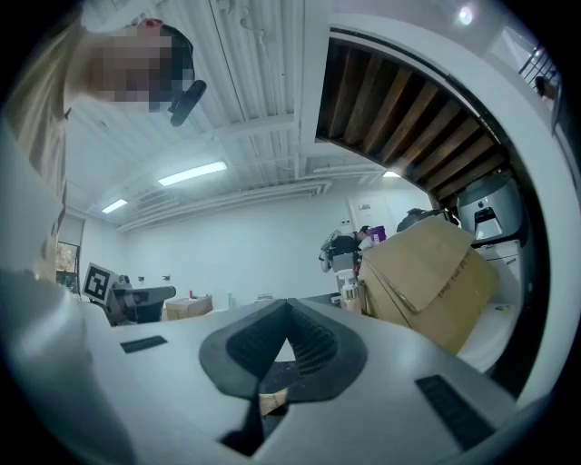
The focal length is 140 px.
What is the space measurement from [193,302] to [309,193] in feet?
10.448

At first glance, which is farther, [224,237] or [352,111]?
[224,237]

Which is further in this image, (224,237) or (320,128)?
(224,237)

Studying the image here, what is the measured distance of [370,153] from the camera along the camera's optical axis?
1684 millimetres

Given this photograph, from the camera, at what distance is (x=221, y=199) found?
271.5cm

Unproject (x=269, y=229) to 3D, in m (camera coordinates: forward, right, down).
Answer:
(2.985, -0.454, -0.024)

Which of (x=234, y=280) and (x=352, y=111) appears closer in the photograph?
(x=352, y=111)

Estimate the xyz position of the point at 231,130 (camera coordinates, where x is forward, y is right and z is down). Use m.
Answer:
(1.485, -0.773, -1.318)

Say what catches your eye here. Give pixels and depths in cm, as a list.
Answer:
- pump bottle (347, 295): 31.6 cm

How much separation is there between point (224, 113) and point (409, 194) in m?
4.650

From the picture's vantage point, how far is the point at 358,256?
0.968 meters

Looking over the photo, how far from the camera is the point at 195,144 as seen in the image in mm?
1525

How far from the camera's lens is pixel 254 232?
2.971m

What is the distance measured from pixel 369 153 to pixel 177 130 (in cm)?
274.6

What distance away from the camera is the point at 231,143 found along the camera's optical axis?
1.798 m

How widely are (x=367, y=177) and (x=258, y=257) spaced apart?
304.7 cm

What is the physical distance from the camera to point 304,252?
284.4cm

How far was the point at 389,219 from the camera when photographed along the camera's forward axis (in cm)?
296.9
